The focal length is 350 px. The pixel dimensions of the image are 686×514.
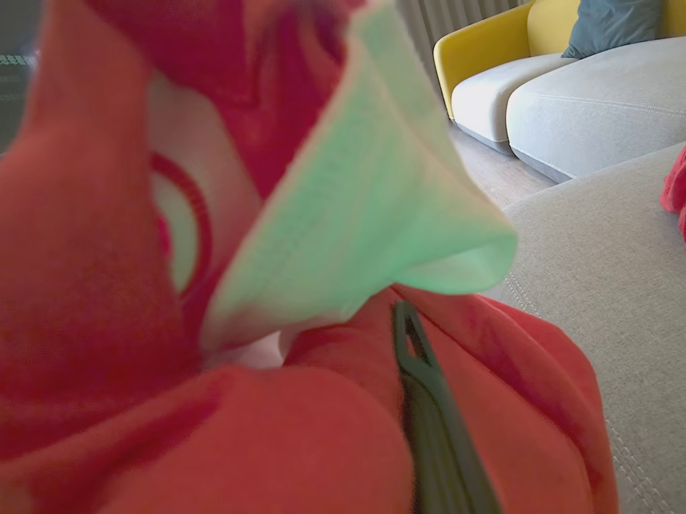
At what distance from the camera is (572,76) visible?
3.290 ft

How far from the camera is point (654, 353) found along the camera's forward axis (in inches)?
7.93

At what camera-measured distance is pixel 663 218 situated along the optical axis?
0.282 metres

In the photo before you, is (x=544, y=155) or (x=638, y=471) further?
(x=544, y=155)

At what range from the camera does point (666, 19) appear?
104.4cm

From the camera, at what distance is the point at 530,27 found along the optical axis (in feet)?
6.755

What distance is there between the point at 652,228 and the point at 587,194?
0.371 ft

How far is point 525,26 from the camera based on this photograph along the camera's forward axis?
2129 millimetres

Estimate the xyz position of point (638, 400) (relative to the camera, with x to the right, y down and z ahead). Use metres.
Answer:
(0.178, 0.088, 0.192)

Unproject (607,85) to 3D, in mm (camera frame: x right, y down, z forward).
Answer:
(658, -432, 800)

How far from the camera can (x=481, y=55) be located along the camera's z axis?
228.6 centimetres

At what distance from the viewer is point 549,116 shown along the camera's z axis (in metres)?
1.034

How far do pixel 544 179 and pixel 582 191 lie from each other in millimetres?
1029

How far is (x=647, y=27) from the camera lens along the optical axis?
41.83 inches

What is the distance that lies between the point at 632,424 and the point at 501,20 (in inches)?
106.23

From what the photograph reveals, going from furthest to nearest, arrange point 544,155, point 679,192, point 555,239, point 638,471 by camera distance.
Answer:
point 544,155 → point 555,239 → point 679,192 → point 638,471

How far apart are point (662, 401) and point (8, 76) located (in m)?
2.381

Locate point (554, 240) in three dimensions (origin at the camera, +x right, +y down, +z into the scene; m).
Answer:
(0.220, -0.017, 0.346)

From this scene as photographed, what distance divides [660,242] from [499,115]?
149.4 cm

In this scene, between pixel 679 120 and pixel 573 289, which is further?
pixel 679 120

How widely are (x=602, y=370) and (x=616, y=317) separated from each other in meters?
0.045

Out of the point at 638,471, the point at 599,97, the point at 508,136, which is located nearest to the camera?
the point at 638,471
